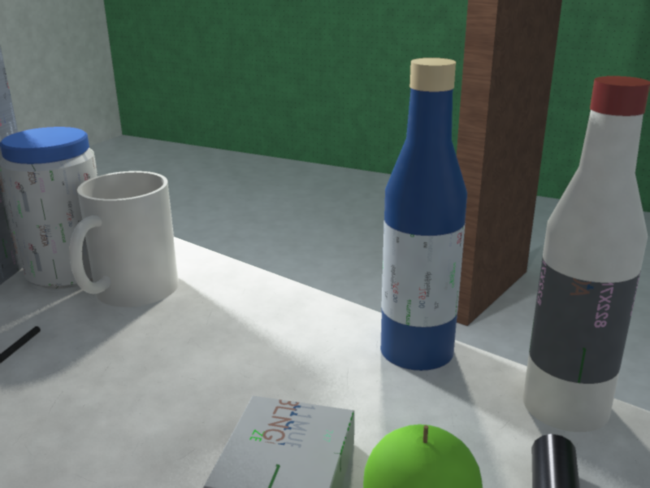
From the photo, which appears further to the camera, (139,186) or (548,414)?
(139,186)

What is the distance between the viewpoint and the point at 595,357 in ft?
1.41

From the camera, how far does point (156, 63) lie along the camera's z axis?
170.73 inches

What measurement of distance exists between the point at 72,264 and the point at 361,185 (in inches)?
124.94

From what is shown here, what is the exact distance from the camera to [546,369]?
0.45m

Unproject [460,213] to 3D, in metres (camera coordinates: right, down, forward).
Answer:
(0.097, -0.022, 0.476)

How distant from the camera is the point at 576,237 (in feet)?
1.32

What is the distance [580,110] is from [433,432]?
3.22 m

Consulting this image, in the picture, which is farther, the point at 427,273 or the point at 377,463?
the point at 427,273

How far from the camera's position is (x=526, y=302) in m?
2.49

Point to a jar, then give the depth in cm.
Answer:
(47, 198), 60.5 cm

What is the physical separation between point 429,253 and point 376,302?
2042 millimetres

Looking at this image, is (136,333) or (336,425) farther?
(136,333)

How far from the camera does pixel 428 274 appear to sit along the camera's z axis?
1.592ft

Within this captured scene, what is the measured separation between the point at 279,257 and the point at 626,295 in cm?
248.2

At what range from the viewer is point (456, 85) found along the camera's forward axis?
3497 mm

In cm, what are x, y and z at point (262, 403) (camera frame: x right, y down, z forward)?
(-4.2, 10.5, 44.0)

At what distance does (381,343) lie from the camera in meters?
0.54
